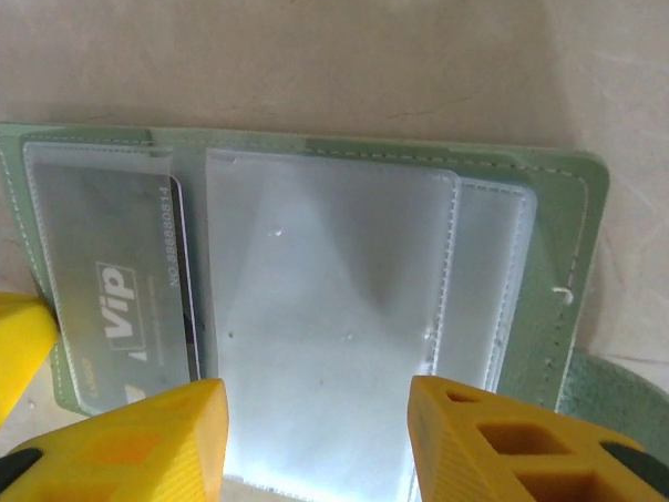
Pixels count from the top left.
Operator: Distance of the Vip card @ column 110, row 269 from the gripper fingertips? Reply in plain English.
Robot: Around 7.2 centimetres to the Vip card @ column 110, row 269.
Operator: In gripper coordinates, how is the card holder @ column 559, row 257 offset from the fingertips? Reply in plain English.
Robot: To get to the card holder @ column 559, row 257: 4.5 centimetres right, 3.4 centimetres up and 0.2 centimetres forward.
